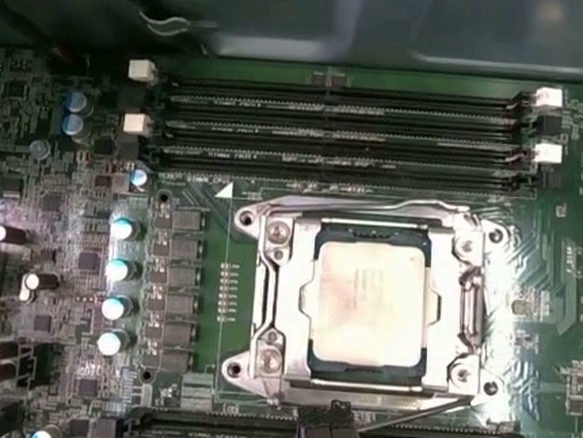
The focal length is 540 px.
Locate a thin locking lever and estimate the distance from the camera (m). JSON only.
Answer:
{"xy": [435, 411], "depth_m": 0.193}

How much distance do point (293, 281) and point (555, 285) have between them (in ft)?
0.323

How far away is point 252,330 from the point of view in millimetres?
194

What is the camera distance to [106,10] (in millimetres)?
182

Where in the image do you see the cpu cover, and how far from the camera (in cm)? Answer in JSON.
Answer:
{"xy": [460, 282], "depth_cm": 19.6}

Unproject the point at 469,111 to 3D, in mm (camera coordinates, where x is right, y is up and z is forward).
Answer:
(68, 41, 204)

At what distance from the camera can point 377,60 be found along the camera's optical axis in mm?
206

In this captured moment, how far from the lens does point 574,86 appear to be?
209 millimetres

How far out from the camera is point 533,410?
0.195 m

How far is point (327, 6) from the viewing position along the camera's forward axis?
174 mm

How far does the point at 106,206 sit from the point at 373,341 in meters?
0.111

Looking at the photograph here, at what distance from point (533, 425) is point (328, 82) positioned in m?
0.149

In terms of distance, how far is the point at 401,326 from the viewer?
19.1 centimetres

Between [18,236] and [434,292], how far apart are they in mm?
154

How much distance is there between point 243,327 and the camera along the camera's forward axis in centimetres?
19.8

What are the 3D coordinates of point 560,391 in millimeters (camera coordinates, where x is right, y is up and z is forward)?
(99, -63, 196)
